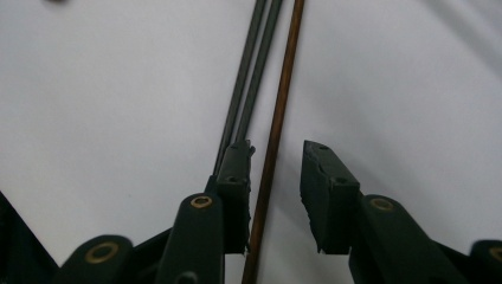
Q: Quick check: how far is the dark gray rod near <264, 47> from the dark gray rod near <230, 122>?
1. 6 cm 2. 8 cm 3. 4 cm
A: 3
